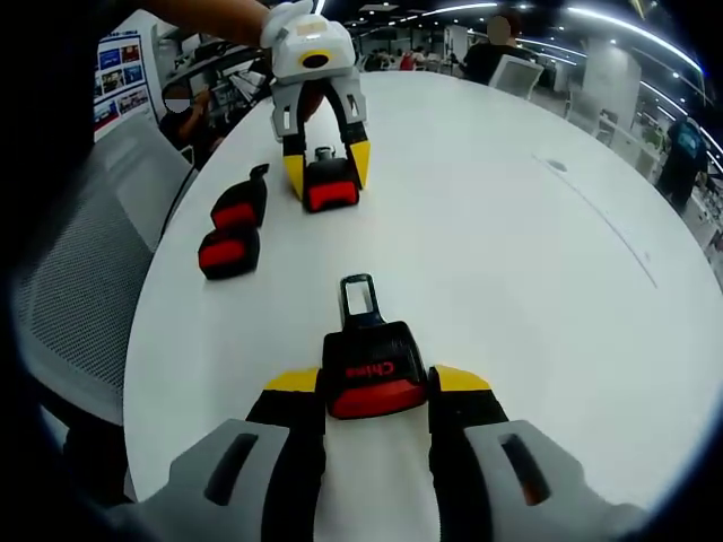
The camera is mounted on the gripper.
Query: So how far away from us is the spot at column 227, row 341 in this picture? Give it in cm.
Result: That's 14.3 cm.
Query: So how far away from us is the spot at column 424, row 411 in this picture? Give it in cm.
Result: That's 11.1 cm.
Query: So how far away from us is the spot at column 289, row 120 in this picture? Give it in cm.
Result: That's 19.6 cm.
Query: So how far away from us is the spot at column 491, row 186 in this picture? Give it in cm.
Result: That's 24.4 cm.
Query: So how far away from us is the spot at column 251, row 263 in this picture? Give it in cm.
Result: That's 17.0 cm.
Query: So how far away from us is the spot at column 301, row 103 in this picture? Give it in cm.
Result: That's 20.1 cm.
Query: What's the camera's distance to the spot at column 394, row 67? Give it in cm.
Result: 404.6 cm, roughly.
